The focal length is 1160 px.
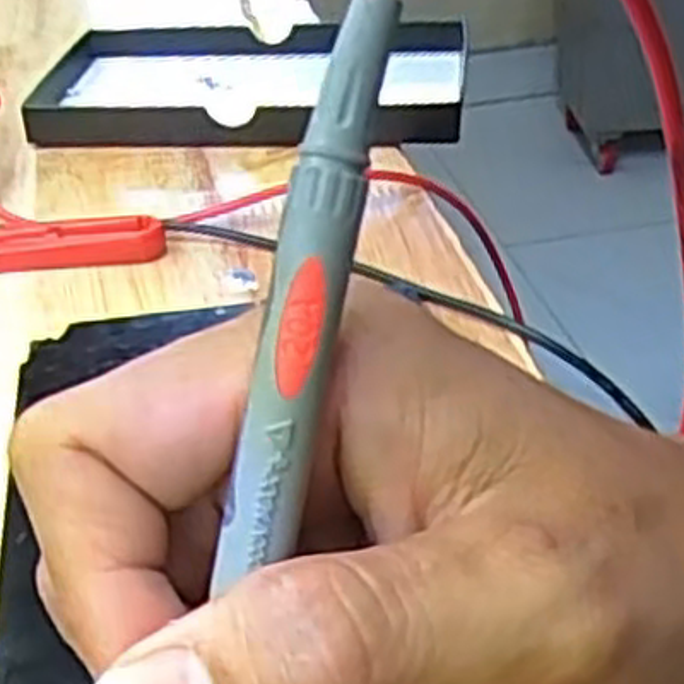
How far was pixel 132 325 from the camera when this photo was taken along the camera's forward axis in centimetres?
34.8

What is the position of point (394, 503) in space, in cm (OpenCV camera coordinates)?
(0.7, 2.2, 16.1)

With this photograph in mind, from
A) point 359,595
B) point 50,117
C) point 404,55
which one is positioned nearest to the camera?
point 359,595

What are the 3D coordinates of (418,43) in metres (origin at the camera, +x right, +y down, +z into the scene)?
(0.033, -0.134, 0.536)

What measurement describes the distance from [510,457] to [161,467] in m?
0.048

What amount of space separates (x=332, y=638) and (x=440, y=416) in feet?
0.126

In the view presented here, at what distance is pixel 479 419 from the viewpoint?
161mm

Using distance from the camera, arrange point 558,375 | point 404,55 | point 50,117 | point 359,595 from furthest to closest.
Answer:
point 404,55
point 50,117
point 558,375
point 359,595

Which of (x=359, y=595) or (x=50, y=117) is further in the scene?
(x=50, y=117)

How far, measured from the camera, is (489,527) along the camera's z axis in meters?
0.152

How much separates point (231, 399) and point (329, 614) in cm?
3.4

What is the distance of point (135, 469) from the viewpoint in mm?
154

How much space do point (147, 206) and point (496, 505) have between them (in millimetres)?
292

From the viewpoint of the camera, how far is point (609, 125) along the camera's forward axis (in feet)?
7.310

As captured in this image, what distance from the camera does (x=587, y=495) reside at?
16.2 cm

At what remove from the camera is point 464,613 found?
0.141 metres

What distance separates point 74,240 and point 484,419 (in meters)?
0.254

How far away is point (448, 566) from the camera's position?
145 millimetres

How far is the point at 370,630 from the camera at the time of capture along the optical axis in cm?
13.5

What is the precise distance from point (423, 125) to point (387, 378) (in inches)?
12.27

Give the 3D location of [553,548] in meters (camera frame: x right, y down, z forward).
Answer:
(0.027, 0.027, 0.151)

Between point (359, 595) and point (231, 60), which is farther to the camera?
point (231, 60)

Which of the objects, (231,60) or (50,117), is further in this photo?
(231,60)
